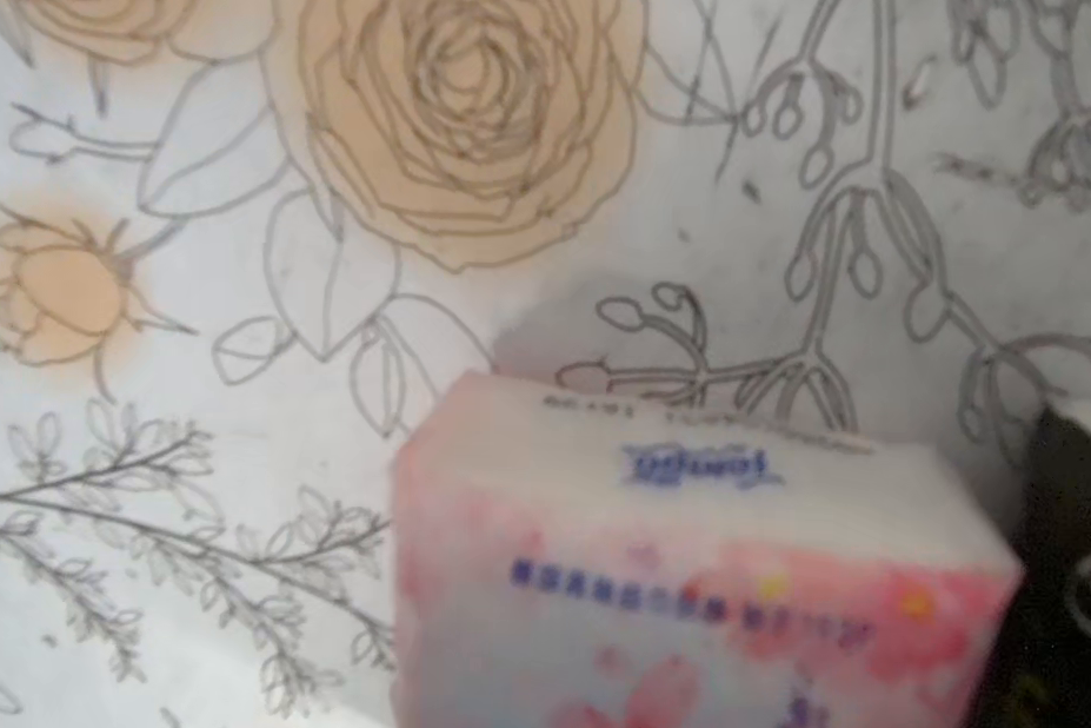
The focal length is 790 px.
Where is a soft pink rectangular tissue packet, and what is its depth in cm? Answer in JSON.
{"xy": [609, 578], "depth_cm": 6.2}
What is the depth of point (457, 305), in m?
0.09
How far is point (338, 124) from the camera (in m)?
0.09
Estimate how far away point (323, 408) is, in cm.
9.4
